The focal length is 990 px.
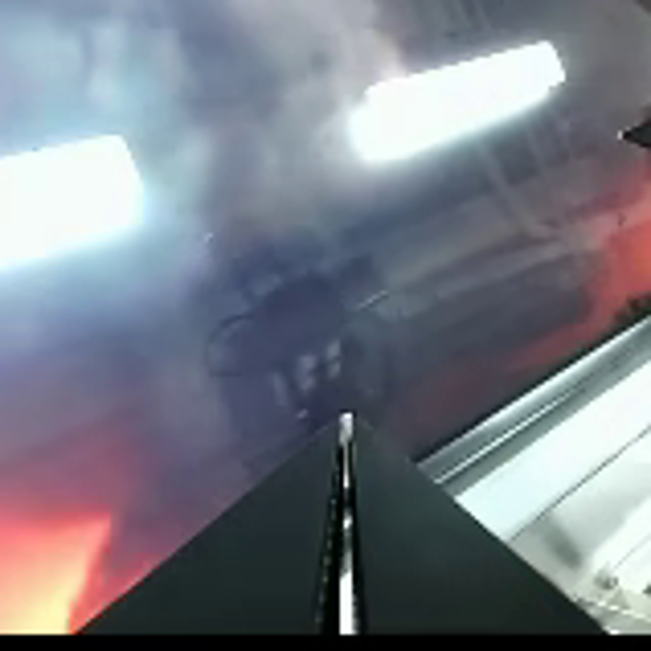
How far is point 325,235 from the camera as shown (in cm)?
58.1

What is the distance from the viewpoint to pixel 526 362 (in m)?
0.664

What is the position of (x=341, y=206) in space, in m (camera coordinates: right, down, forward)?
(0.010, -0.072, 0.594)

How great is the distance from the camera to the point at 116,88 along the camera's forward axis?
1.689ft

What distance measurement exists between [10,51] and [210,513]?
0.250m

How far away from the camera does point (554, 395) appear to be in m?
0.667

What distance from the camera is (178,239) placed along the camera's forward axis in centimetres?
51.9

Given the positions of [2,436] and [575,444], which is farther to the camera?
[575,444]

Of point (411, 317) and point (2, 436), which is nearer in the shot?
point (2, 436)

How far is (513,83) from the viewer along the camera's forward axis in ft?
2.366

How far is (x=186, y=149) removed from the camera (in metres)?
0.534

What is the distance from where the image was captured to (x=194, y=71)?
21.53 inches

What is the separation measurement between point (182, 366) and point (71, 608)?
128mm

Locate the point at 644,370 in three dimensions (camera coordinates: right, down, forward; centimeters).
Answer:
(23.1, 3.3, 70.8)

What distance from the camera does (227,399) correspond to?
1.696 feet

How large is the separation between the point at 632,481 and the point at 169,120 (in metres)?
0.395

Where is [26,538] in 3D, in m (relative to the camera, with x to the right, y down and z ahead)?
(-0.132, 0.095, 0.440)

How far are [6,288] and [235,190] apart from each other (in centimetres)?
14.6

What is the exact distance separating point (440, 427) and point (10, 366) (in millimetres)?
266
